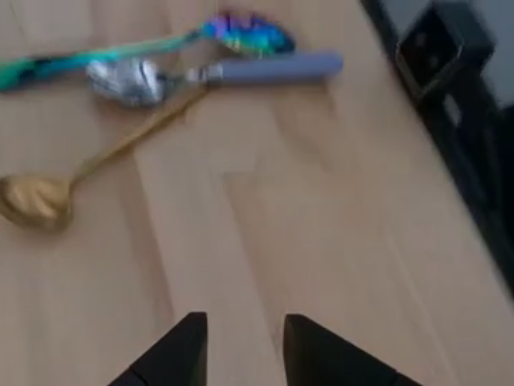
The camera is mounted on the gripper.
Prompt: how far till the fingertips are even with the gold spoon seen at x=60, y=180
a) 9.9 centimetres
b) 15.3 centimetres
c) 23.8 centimetres
Response: b) 15.3 centimetres

Prompt: Please tell me how far I should go up or down in the gripper's frame to center on the rainbow bowl seen at x=247, y=29.
a) up: 9.5 centimetres
b) down: 9.5 centimetres
Response: a) up: 9.5 centimetres

Prompt: Please report the left/right offset of the gold spoon seen at x=60, y=180 from the gripper.
a) left: 9.3 centimetres
b) right: 9.3 centimetres
Response: a) left: 9.3 centimetres

Prompt: In this wrist-cam shot, is the silver bowl seen at x=125, y=83 on the left or the right side of the fingers?
a) right
b) left
Response: b) left

Prompt: How far in front of the tool tip does the rainbow bowl seen at x=247, y=29 sit along the tool axis, ignoring sideways offset?
a) 15.9 centimetres
b) 23.7 centimetres
c) 10.7 centimetres
Response: b) 23.7 centimetres

